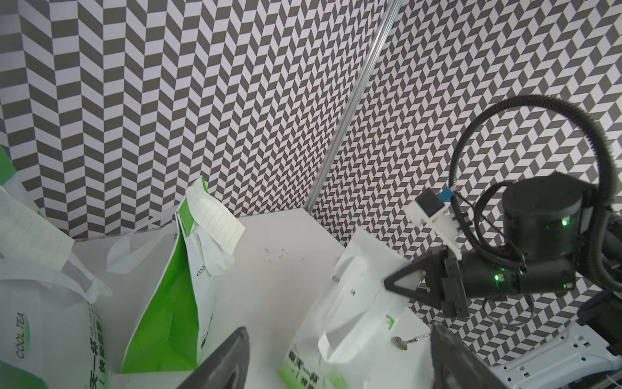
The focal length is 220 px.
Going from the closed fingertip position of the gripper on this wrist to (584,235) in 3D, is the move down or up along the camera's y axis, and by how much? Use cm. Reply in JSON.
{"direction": "up", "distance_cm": 2.7}

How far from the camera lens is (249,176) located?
684 mm

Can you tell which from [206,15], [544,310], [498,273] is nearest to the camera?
[498,273]

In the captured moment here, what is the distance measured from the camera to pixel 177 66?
415 millimetres

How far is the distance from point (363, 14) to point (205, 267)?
2.523ft

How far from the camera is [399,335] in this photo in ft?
2.06

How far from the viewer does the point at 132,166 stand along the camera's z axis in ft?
1.48

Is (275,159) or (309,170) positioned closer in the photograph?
(275,159)

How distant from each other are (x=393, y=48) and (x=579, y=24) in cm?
43.8

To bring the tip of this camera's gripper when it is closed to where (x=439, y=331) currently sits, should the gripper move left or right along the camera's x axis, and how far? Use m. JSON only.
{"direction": "right", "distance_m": 0.044}

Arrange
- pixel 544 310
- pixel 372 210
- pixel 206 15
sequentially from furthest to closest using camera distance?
1. pixel 372 210
2. pixel 544 310
3. pixel 206 15

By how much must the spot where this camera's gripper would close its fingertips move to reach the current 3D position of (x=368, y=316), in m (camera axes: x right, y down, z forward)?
(0.053, 0.092, 0.212)

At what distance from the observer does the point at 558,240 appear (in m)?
0.21

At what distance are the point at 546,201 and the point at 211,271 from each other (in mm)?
407

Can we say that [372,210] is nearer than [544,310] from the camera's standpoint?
No

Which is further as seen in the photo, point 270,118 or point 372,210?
point 372,210

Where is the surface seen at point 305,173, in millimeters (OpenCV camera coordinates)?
(-98, -132, 886)

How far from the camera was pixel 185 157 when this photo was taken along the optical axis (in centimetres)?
51.8

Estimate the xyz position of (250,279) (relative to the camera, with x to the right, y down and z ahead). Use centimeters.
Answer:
(-20.1, 16.8, 54.6)

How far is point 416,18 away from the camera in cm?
68.3

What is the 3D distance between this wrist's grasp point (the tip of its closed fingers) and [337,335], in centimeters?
24.9

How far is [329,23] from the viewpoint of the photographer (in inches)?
23.31

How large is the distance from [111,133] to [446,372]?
57.8cm

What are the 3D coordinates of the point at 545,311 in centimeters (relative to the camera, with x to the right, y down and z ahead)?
(58.0, 25.8, 58.7)

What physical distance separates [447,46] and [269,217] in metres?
0.76

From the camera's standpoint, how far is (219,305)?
18.22 inches

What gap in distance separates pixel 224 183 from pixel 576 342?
0.81 m
